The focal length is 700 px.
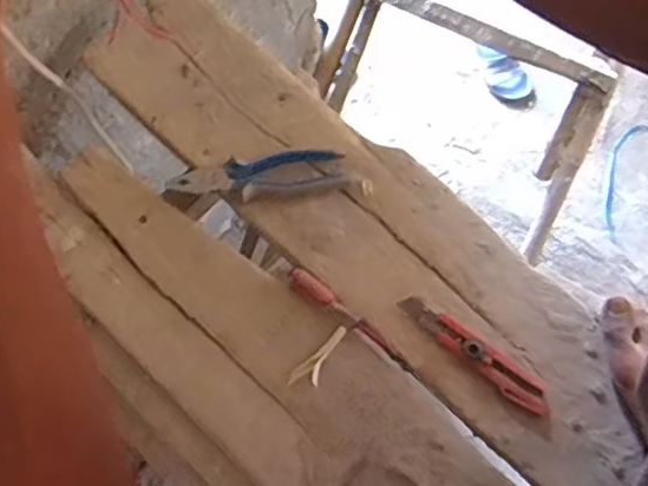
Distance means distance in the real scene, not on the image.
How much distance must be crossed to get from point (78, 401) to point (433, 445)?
482 mm

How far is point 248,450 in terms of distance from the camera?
0.70m

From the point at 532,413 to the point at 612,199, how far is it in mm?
1396

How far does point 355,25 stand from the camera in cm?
175.4

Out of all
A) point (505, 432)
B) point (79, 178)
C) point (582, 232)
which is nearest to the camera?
point (505, 432)

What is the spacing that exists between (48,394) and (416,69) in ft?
6.01

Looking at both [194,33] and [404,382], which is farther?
[194,33]

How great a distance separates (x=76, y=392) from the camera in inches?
11.10

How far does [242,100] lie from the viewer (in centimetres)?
79.8

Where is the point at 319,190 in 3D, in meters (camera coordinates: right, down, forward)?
(-0.005, -0.057, 0.763)

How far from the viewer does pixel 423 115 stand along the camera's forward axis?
6.519 ft

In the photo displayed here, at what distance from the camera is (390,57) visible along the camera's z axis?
1998 mm

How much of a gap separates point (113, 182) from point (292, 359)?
0.911ft

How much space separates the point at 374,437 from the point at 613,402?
0.24 meters

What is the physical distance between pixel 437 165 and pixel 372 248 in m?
1.32

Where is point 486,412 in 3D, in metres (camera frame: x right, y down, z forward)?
(0.164, 0.171, 0.703)

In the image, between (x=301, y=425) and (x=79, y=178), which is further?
(x=79, y=178)

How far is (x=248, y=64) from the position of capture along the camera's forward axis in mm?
806

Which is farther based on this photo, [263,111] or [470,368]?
[263,111]

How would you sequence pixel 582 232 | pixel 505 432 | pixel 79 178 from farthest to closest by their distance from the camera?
pixel 582 232, pixel 79 178, pixel 505 432

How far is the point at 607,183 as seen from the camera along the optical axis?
1926 mm

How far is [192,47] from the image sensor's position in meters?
0.81

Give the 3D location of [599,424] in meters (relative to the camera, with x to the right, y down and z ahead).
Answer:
(0.273, 0.180, 0.692)
